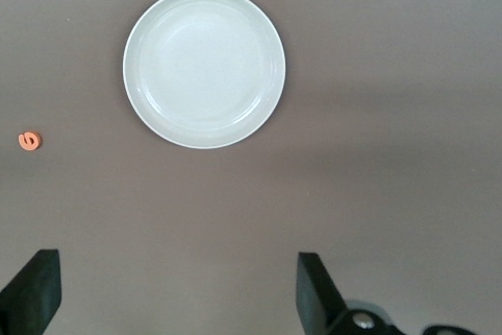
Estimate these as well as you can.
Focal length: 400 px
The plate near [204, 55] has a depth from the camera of 50.8 centimetres.
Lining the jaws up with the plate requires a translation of 0.9 centimetres right and 9.3 centimetres up.
